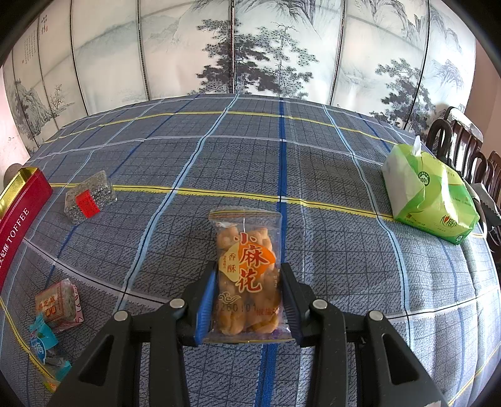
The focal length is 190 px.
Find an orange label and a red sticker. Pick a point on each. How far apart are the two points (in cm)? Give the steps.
Orange label: at (246, 260), depth ~ 11.0 cm
Red sticker: at (84, 199), depth ~ 13.9 cm
Difference in the image plane ~ 16.5 cm
Depth difference = 13.9 - 11.0 = 2.9 cm
Straight-line distance = sqrt(difference in the image plane**2 + depth difference**2) = sqrt(16.5**2 + 2.9**2) = 16.8 cm
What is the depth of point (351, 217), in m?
0.160
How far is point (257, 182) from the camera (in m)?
0.187
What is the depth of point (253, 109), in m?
0.331
